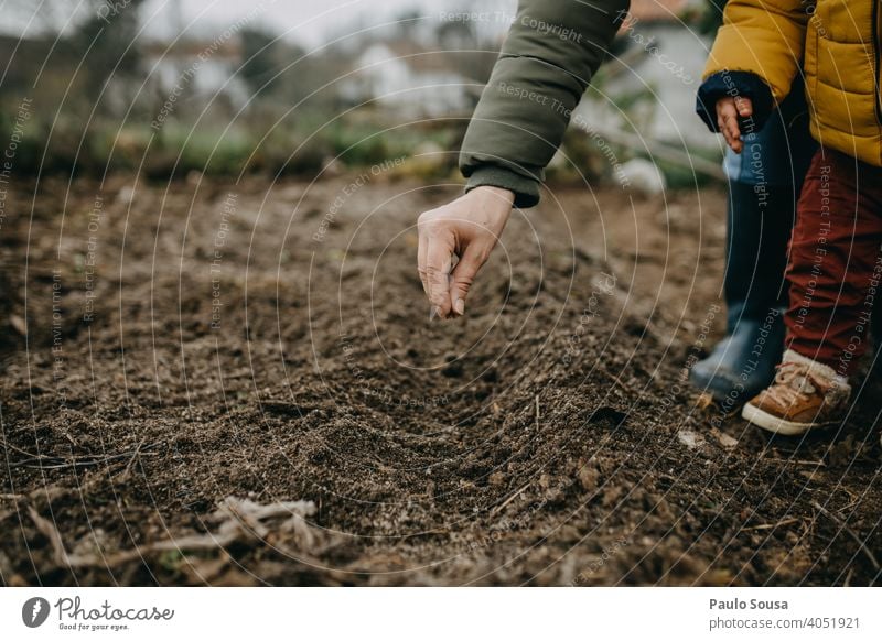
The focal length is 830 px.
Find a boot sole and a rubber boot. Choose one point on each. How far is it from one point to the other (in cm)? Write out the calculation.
Boot sole: pixel (780, 423), depth ≈ 108.3 cm
Rubber boot: pixel (752, 295), depth ≈ 128.3 cm
Gap across the image ≈ 17.8 cm
Depth gap = 128.3 - 108.3 = 20.0 cm
Total distance = √(gap across the image² + depth gap²) = √(17.8² + 20.0²) = 26.8 cm
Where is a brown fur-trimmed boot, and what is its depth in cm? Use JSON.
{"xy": [799, 398], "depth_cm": 108.4}
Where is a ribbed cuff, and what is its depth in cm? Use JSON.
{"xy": [506, 183], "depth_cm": 95.4}
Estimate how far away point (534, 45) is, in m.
0.986
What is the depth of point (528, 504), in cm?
90.7
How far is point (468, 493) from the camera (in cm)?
94.4
